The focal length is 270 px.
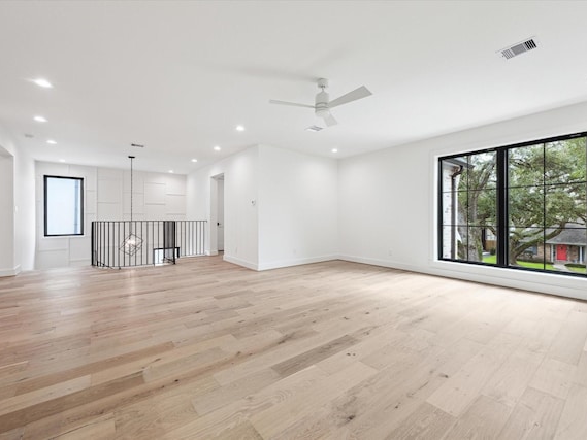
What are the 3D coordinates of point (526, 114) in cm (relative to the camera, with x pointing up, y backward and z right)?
(168, -423, 372)

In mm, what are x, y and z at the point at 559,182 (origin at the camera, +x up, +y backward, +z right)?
(584, -4170, 4187)

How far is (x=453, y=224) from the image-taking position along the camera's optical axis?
17.8 ft

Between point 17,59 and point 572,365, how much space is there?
5.86 metres

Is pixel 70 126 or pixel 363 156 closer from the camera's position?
pixel 70 126

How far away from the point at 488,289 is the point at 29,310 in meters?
6.62

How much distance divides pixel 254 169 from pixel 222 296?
3141 mm

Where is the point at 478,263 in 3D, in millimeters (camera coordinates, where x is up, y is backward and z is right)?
(-813, -4986, 3463)

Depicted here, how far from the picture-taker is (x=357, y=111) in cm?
414

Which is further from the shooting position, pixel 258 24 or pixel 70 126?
pixel 70 126

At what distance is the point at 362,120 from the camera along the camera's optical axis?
177 inches

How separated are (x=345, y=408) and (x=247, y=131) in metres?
4.63

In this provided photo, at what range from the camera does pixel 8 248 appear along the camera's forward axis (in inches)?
208

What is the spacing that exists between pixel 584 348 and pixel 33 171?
36.6ft

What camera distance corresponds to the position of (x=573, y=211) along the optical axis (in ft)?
13.3

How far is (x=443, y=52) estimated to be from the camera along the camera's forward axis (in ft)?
8.73

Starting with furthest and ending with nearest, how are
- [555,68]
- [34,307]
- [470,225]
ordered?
[470,225] > [34,307] > [555,68]

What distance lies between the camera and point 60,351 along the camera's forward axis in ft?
7.82

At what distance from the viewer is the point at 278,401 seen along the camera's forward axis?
67.7 inches

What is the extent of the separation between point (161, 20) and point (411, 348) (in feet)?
11.7

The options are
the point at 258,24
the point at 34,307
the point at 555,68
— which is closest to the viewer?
the point at 258,24

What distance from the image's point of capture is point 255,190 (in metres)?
6.06

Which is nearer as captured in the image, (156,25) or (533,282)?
(156,25)
